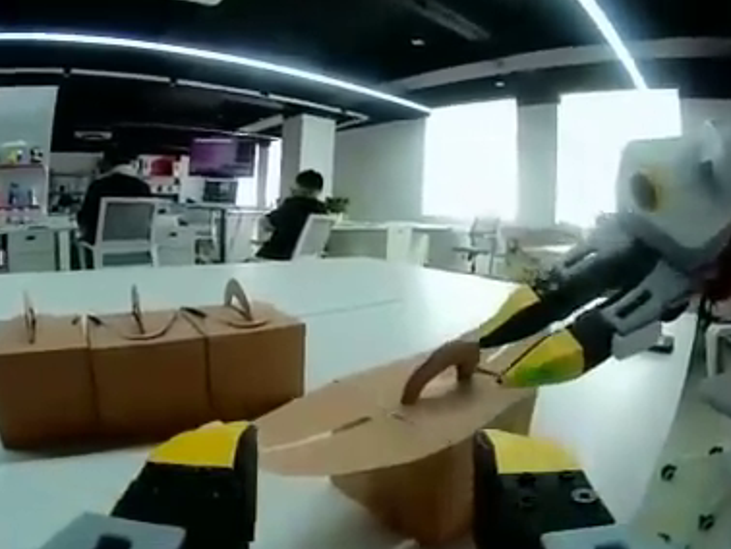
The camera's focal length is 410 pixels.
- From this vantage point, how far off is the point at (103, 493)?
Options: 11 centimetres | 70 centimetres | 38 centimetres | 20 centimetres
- 20 centimetres
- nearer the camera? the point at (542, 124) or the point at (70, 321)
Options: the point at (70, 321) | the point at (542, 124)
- the point at (70, 321)
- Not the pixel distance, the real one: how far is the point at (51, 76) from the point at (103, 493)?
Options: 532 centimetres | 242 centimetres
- 532 centimetres
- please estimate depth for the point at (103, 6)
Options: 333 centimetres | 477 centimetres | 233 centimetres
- 233 centimetres
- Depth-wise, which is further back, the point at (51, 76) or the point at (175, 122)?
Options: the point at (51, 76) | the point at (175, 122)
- the point at (175, 122)
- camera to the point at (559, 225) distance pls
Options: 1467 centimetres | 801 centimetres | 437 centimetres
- 437 centimetres
